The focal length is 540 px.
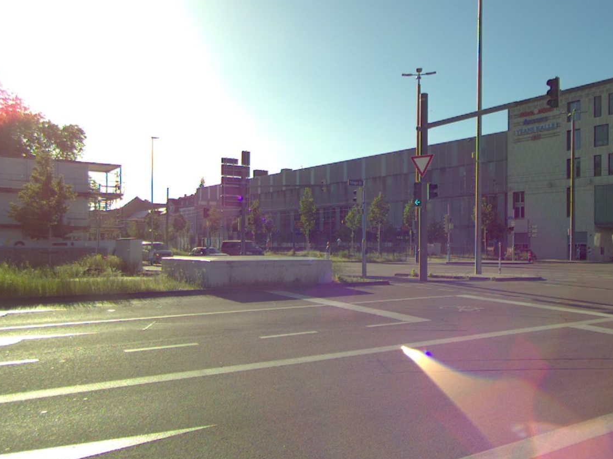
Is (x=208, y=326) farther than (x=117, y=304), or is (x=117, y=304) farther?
(x=117, y=304)

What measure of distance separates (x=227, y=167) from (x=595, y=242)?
53.6 meters

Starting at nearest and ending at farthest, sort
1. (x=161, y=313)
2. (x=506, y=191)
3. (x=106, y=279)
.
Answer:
(x=161, y=313), (x=106, y=279), (x=506, y=191)

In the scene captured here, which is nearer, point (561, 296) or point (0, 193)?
point (561, 296)

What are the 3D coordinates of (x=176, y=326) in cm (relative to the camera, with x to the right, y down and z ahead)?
(-195, 139, 801)

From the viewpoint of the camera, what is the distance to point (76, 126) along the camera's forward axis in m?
67.6

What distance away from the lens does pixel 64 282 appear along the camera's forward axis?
11.8 m

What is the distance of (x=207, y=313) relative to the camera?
9.44 metres

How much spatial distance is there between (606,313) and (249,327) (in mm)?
7032

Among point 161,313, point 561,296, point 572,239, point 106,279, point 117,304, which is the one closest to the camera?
point 161,313

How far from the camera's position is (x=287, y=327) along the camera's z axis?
8.23 m

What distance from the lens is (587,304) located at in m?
11.7

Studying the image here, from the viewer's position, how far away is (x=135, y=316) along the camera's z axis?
8.95m

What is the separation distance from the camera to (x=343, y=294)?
12730mm

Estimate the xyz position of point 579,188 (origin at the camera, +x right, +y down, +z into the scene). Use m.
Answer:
(34.25, -4.87, 69.47)

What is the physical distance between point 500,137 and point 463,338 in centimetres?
7654

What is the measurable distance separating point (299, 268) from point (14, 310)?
786 cm

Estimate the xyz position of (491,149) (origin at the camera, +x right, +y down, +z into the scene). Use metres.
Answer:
(26.77, -11.17, 79.68)

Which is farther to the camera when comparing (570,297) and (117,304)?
(570,297)

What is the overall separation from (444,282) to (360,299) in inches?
206

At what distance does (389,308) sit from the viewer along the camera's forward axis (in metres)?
10.5

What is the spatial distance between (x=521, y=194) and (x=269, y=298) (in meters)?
70.9

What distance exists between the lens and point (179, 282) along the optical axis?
13560 millimetres
